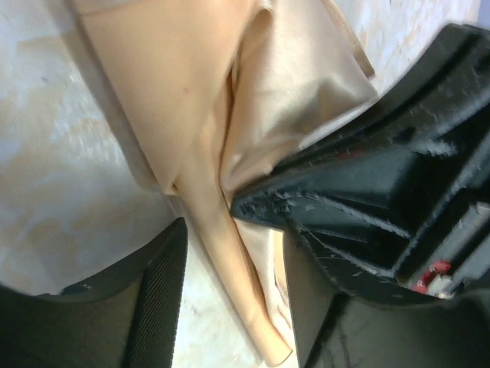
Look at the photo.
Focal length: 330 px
I need the distance from the fingertips to the cloth @ (235, 72). Report lengths in meters. I estimate 0.067 meters.
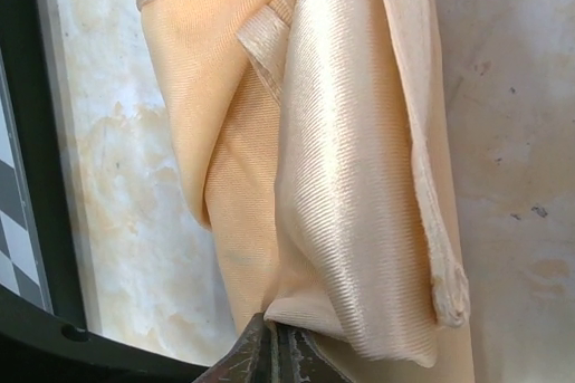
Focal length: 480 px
I need the distance from the fingertips to the cloth @ (298, 64). Report lengths in meters. I estimate 0.076 meters.
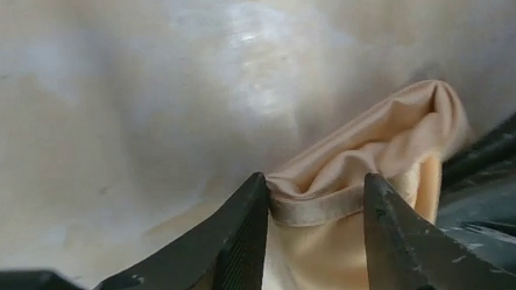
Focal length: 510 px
I need the distance from the fingertips to the cloth @ (396, 142). Report lengths in meters. I estimate 0.028 meters.
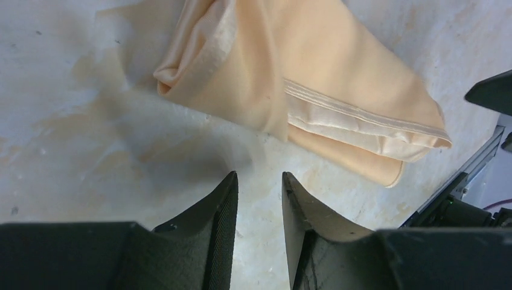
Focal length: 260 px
I need the distance from the fingertips to the cloth @ (276, 64). Report lengths in meters. I estimate 0.063 meters.
